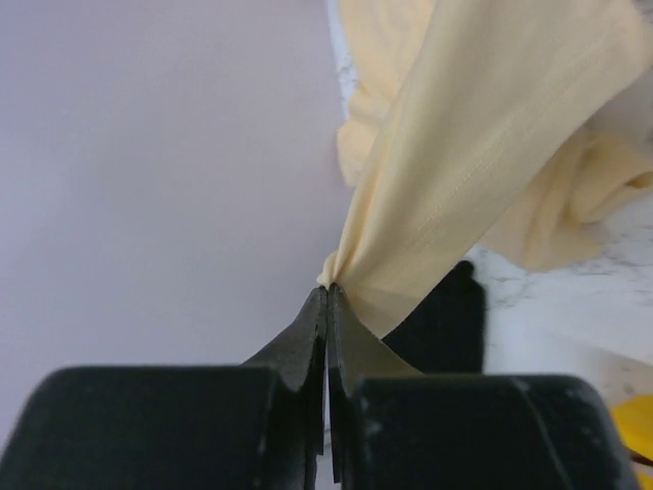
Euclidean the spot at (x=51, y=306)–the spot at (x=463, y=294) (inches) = 17.6
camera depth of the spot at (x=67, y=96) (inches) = 16.8
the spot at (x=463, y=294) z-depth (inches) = 15.5
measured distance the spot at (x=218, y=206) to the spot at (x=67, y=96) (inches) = 7.8
